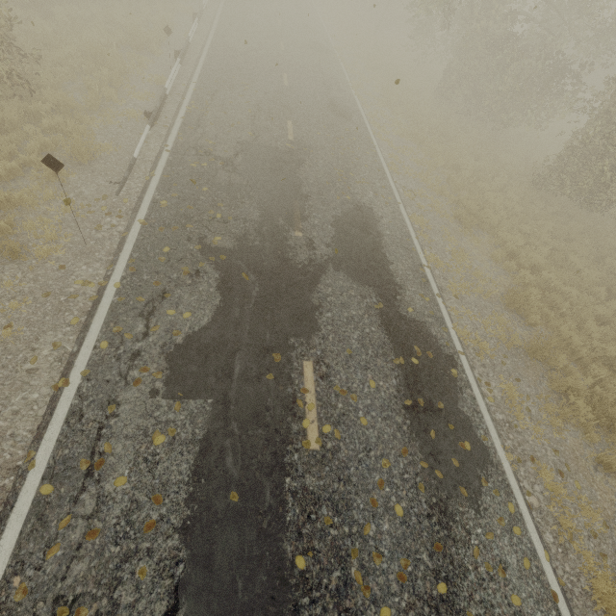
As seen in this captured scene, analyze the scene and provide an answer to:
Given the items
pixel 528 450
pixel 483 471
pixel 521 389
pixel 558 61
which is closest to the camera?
pixel 483 471

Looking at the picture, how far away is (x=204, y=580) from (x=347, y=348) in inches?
156

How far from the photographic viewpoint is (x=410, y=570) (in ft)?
13.7

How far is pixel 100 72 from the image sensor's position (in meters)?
9.80

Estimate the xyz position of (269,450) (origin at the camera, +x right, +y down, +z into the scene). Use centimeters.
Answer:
(-58, 214, 461)

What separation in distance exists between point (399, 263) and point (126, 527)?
753cm

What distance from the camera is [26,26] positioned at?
1091 centimetres

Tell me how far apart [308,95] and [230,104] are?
4147 millimetres

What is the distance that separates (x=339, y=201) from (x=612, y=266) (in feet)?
33.7

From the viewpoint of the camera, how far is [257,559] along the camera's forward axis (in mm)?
3842

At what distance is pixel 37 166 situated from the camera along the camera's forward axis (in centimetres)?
721

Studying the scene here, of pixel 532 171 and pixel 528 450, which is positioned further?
pixel 532 171

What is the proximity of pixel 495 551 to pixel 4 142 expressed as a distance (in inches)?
499

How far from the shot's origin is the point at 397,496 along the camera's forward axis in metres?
4.69

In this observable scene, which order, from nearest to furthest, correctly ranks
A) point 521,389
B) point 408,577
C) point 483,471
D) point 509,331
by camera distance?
1. point 408,577
2. point 483,471
3. point 521,389
4. point 509,331

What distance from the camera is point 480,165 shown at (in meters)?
14.0

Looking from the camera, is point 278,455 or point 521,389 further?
point 521,389

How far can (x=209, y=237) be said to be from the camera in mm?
6996

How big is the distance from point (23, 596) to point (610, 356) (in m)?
12.4

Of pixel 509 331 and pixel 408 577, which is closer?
pixel 408 577

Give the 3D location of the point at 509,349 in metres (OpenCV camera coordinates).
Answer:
(4.94, 1.03, 7.55)

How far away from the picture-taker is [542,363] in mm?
7617
